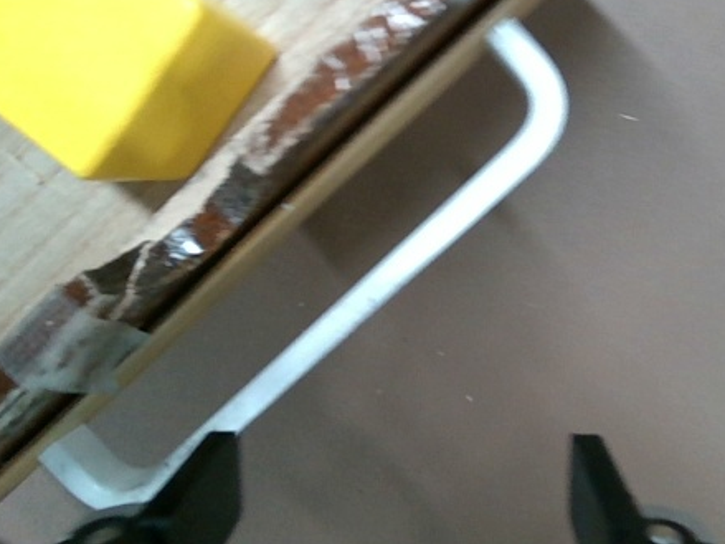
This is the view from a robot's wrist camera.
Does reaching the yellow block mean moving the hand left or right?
left
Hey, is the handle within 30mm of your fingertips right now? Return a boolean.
false
